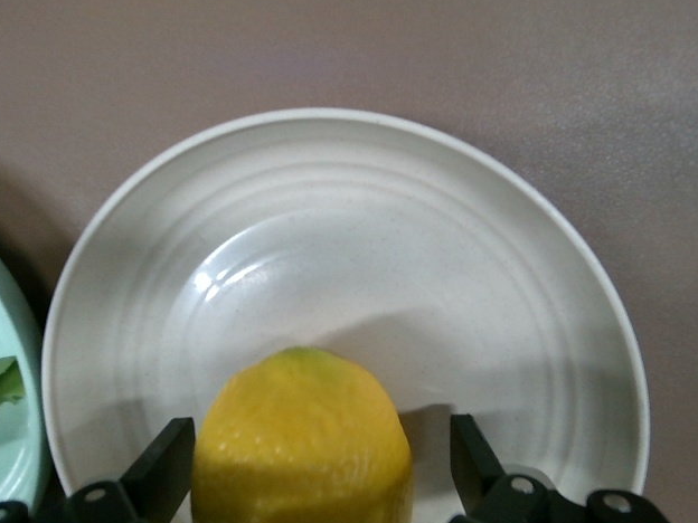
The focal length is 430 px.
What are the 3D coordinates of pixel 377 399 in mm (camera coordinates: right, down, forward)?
(9, 44, 138)

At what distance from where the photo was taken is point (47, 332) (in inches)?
6.52

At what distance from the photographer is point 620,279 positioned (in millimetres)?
148

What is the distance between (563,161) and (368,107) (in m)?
0.068

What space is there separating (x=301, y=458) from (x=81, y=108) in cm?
15.8

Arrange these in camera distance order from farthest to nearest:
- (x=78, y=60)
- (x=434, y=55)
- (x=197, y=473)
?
(x=78, y=60) > (x=434, y=55) > (x=197, y=473)

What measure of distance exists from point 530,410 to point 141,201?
16.2 centimetres

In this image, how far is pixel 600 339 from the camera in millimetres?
149

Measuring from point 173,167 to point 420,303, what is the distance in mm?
100

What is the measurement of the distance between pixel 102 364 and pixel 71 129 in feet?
0.315

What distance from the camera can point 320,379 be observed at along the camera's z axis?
0.443 feet

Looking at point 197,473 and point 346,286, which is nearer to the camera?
point 197,473

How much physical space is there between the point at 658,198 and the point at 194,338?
0.582 feet

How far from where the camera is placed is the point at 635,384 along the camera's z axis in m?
0.147

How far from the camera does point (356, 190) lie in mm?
158

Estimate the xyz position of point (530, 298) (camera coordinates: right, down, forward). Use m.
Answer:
(0.065, 0.013, 0.154)

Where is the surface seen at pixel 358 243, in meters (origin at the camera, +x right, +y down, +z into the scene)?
(0.004, -0.007, 0.160)

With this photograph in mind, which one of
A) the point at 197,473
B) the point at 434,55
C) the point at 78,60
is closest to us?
the point at 197,473

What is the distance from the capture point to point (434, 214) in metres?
0.155

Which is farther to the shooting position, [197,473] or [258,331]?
[258,331]

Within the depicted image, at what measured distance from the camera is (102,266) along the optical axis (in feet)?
0.542

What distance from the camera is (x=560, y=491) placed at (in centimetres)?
15.8
